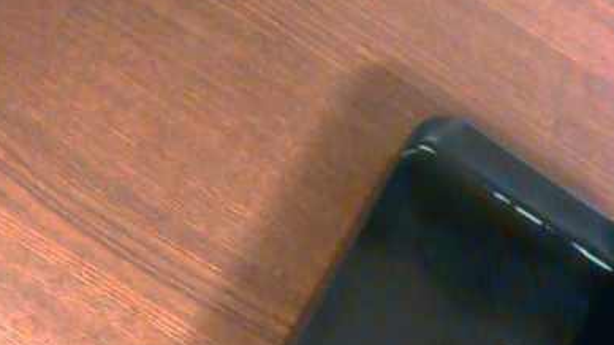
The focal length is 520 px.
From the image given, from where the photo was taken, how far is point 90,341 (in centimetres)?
26.0

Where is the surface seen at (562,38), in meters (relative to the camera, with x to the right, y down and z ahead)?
(0.172, -0.091, 0.380)

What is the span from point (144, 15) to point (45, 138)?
9.6 centimetres

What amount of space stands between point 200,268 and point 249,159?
7.0 cm

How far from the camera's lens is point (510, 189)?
330 mm

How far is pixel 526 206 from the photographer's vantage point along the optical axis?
1.099 ft

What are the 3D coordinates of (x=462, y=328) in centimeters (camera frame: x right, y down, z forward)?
(9.1, 9.3, 31.4)

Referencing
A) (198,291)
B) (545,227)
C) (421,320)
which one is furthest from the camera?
(545,227)

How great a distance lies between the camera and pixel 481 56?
0.361m

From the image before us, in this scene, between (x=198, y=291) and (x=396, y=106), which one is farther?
(x=396, y=106)

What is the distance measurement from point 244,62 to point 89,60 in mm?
93

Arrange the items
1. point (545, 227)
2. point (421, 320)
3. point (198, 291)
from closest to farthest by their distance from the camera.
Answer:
point (198, 291), point (421, 320), point (545, 227)

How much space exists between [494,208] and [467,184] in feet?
0.074

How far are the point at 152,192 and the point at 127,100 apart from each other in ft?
0.187

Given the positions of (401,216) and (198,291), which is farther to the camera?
(401,216)

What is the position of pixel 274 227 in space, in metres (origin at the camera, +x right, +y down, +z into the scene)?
(-0.020, 0.032, 0.300)

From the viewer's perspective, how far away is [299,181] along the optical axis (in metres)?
0.310

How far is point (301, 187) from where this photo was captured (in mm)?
309

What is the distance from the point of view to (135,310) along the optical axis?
0.884 feet

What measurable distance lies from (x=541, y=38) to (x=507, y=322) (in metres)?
0.192

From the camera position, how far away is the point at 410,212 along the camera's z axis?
1.053 ft

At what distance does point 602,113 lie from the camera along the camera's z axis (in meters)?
0.375

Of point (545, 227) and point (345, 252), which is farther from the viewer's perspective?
point (545, 227)
